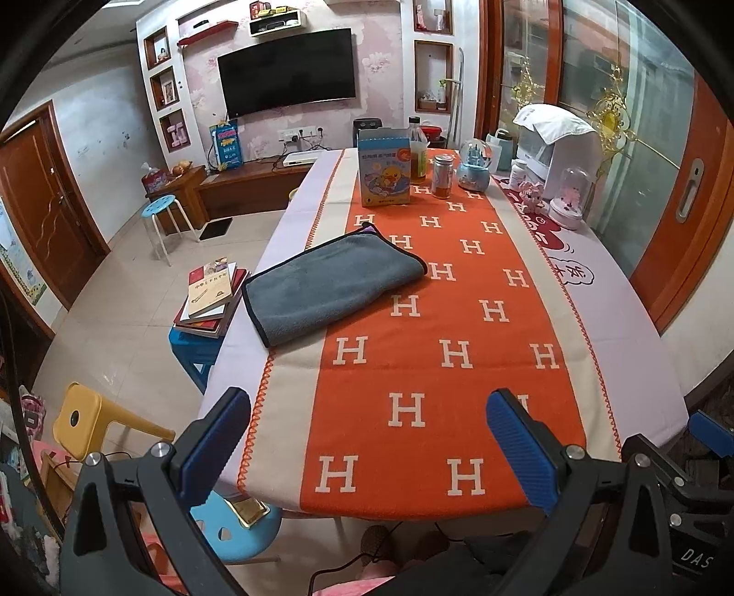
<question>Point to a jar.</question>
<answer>(443, 177)</answer>
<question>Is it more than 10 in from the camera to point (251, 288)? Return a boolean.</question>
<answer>true</answer>
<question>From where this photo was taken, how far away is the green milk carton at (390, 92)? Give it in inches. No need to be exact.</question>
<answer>I don't see a green milk carton.</answer>
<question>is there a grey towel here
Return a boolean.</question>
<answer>true</answer>
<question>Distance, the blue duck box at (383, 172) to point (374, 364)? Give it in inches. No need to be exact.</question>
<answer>18 in</answer>
